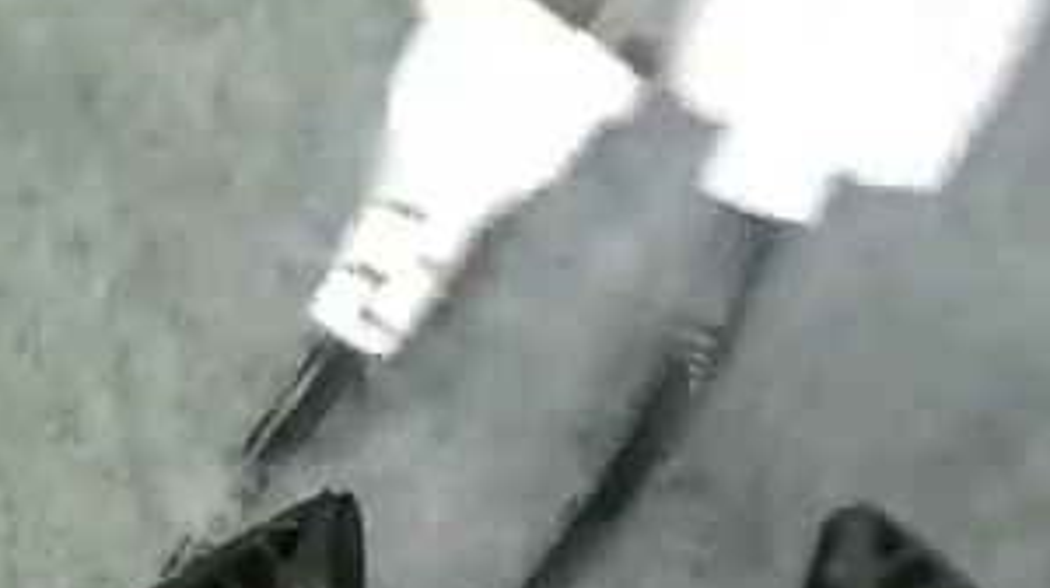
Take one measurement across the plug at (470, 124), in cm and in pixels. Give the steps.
Actual size ≈ 2.1 cm
Opposite edges: (399, 53), (538, 192)
Size in pixels = √((538 - 399)² + (192 - 53)²) = 197 px
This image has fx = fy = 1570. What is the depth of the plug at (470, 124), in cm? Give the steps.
Distance from the camera = focal length · actual size / size in pixels = 1570 · 2.1 / 197 = 16.7 cm
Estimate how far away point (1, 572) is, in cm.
17.6
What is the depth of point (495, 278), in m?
0.17
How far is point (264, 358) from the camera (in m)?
0.17
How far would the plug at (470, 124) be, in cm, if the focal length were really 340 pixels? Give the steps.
Distance from the camera = focal length · actual size / size in pixels = 340 · 2.1 / 197 = 3.6 cm
